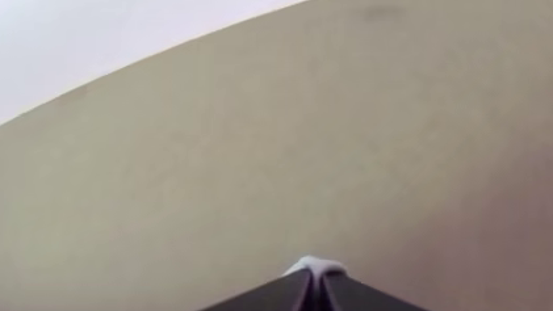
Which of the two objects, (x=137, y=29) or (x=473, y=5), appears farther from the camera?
(x=137, y=29)

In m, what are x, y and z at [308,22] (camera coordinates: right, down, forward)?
(0.023, -0.102, 0.335)

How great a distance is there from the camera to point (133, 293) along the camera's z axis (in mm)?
272

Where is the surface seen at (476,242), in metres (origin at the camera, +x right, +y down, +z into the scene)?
(0.098, 0.043, 0.204)

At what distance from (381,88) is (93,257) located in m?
0.230

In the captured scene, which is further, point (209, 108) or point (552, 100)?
point (209, 108)

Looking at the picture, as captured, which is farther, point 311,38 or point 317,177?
point 311,38

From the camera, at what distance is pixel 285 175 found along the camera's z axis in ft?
0.889

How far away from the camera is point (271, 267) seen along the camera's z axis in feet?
0.800

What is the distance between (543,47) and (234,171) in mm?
213

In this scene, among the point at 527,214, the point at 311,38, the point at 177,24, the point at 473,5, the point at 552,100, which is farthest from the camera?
the point at 177,24

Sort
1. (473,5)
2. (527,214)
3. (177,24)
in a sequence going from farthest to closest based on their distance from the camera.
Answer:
(177,24) > (473,5) > (527,214)

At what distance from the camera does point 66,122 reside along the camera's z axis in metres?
0.407

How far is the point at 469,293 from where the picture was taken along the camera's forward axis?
0.193 meters

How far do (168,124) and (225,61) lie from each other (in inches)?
2.60

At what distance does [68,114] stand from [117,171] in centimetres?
12.2

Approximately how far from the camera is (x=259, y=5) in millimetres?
383

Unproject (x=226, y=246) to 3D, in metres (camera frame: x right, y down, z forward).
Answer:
(-0.030, 0.053, 0.262)

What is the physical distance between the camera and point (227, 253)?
0.850 feet

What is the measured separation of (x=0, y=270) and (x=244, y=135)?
26.1 cm

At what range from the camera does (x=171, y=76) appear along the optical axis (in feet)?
1.212

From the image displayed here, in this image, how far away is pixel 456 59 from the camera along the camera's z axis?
264mm

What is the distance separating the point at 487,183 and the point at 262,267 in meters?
0.131
